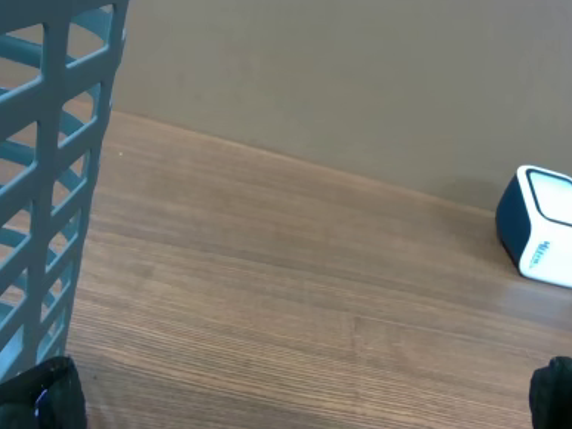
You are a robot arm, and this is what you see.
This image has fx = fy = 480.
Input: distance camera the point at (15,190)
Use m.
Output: Somewhere near 0.118m.
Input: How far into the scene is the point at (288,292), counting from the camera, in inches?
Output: I'd say 15.4in.
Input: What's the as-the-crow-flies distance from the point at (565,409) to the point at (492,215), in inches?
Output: That's roughly 23.2in.
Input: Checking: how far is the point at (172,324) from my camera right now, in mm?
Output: It's roughly 332mm from the lens.
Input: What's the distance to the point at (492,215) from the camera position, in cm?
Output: Roughly 62.6cm from the viewpoint.
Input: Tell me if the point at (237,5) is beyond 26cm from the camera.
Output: Yes
